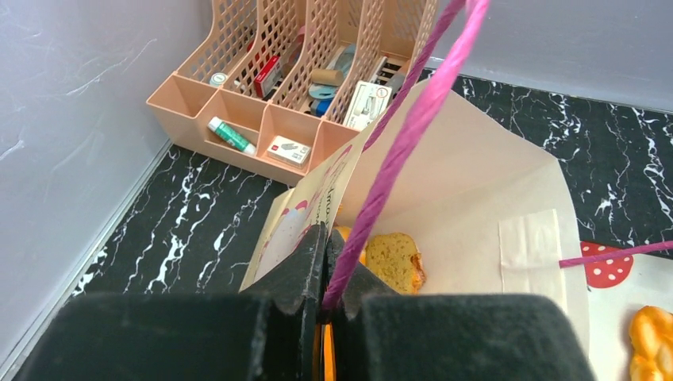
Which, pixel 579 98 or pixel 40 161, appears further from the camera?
pixel 579 98

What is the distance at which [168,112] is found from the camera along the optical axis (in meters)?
0.47

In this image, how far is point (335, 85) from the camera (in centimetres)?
55.5

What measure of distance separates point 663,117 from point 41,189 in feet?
2.98

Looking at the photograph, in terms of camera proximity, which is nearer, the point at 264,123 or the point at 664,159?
the point at 264,123

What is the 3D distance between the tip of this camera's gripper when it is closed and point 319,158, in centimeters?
34.4

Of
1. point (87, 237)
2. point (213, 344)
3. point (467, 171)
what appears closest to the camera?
point (213, 344)

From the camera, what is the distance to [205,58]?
54.7 cm

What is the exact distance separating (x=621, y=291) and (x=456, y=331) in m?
0.52

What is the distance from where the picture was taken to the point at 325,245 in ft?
0.39

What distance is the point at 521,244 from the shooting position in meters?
0.23

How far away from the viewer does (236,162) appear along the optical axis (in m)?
0.51

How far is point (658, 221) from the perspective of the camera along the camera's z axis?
457 mm

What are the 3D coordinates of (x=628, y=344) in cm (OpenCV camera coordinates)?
(33.4, 16.9, 38.0)

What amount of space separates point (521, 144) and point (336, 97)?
0.28 metres

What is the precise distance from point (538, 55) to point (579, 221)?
292 mm

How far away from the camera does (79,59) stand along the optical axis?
40.7 centimetres

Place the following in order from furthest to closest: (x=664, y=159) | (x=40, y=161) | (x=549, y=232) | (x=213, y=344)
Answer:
(x=664, y=159) → (x=40, y=161) → (x=549, y=232) → (x=213, y=344)

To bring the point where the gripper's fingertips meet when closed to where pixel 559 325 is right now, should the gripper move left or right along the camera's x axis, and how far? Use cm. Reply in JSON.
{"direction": "right", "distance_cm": 2.4}

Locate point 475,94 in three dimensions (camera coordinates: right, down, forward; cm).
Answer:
(25.1, -17.1, 58.8)

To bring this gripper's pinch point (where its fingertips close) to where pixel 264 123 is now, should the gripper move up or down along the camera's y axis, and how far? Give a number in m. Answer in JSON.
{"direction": "up", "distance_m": 0.115}

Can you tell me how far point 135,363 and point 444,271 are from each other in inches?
10.87

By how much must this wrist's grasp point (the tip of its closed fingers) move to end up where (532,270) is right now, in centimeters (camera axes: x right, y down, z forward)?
(13.4, 3.1, 7.3)

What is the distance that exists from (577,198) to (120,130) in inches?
25.98

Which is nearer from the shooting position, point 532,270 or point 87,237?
point 532,270

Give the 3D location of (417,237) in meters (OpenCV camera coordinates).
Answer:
(0.076, 0.038, 0.300)

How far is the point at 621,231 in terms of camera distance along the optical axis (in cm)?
45.1
